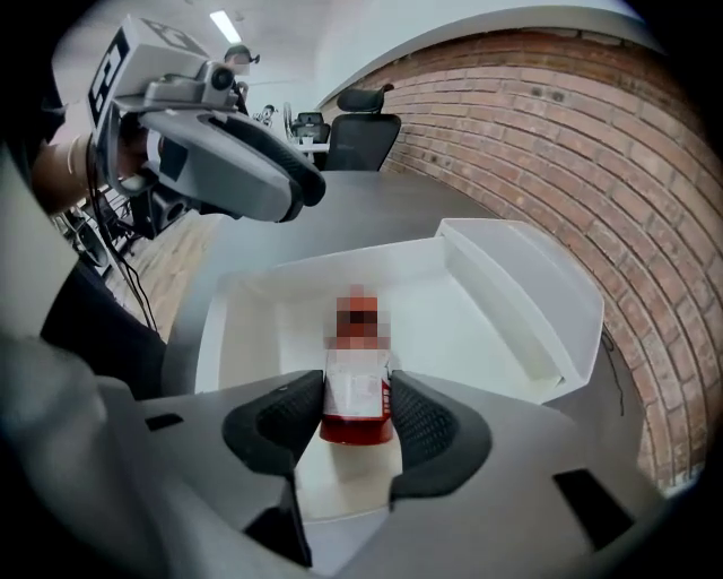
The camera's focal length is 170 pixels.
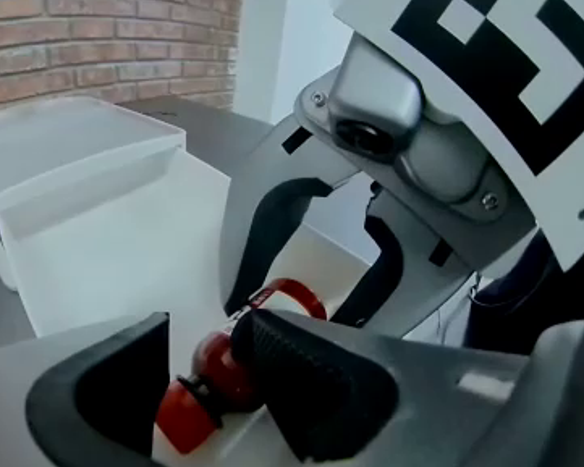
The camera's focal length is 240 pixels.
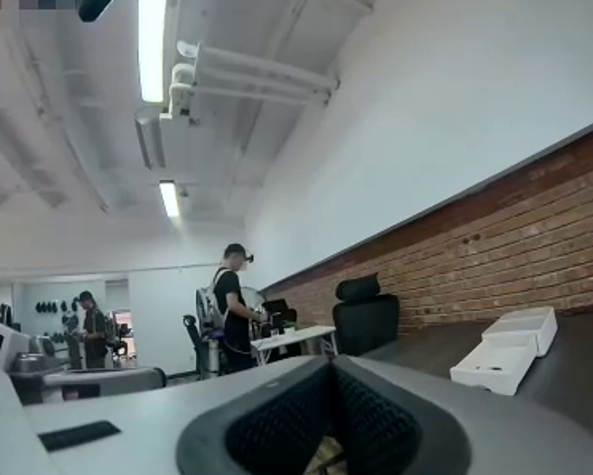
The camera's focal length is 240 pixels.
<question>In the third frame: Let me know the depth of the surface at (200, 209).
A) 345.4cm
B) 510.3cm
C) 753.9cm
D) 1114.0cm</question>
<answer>B)</answer>
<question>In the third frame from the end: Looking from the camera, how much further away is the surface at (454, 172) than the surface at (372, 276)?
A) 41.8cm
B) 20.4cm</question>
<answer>A)</answer>
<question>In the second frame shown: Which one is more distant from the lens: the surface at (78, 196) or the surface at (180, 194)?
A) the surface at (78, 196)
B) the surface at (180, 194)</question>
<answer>B)</answer>
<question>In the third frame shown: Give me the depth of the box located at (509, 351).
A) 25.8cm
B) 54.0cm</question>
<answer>B)</answer>
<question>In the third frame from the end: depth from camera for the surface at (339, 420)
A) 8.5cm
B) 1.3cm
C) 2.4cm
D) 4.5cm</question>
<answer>A)</answer>
